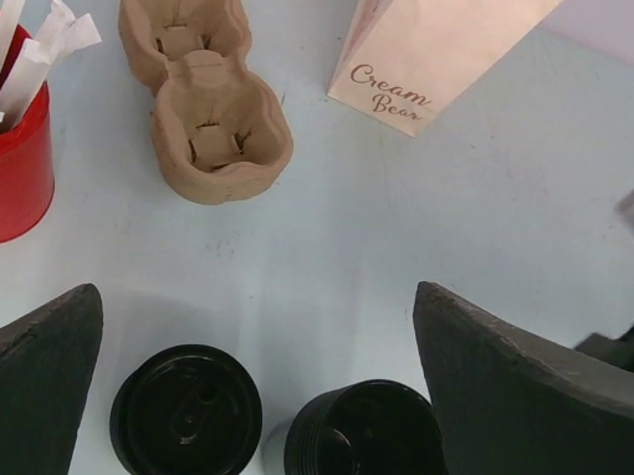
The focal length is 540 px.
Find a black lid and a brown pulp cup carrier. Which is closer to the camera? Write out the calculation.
Black lid: at (184, 415), depth ≈ 34.4 cm
Brown pulp cup carrier: at (221, 136), depth ≈ 47.6 cm
Comparison: 34.4 < 47.6
Closer: black lid
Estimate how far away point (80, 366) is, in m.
0.129
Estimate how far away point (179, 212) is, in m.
0.475
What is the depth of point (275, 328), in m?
0.462
